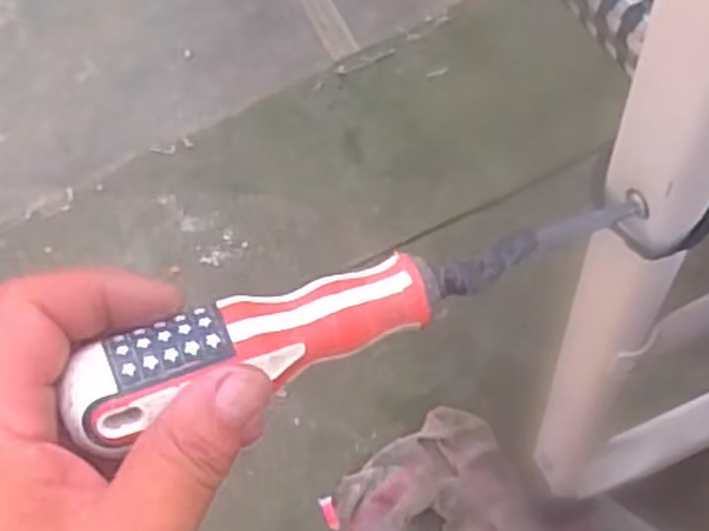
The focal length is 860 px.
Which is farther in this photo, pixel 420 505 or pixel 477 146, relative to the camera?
pixel 477 146

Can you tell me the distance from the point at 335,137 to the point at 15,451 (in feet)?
2.06

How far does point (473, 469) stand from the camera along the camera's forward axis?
0.66 metres

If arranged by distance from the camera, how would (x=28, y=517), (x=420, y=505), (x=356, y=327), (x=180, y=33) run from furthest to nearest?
(x=180, y=33) → (x=420, y=505) → (x=356, y=327) → (x=28, y=517)

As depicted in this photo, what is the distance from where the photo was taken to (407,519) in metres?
0.69

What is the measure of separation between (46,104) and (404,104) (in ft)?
1.12

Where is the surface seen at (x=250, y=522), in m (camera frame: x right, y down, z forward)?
(-0.087, 0.215, 0.711)

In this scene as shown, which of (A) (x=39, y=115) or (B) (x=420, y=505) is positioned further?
(A) (x=39, y=115)

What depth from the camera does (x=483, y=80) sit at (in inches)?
32.02

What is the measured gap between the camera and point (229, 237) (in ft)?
2.58

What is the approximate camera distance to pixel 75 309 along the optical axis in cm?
23.5

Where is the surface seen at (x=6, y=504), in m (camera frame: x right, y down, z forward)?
(-0.084, 0.057, 0.206)

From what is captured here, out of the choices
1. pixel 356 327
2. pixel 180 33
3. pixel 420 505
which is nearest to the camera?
pixel 356 327

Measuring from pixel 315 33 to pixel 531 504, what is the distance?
1.594 ft

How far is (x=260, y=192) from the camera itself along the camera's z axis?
79.1 centimetres

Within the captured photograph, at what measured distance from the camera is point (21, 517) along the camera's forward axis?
0.21 meters

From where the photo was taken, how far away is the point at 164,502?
21.6 cm

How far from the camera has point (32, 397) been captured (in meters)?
0.22

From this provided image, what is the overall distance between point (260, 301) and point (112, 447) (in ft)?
0.19

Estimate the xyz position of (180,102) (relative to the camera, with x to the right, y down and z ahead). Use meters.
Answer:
(-0.165, -0.154, 0.829)

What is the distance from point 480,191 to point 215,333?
57.1cm

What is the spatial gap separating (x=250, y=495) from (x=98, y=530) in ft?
1.72

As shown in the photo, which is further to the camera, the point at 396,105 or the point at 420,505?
the point at 396,105
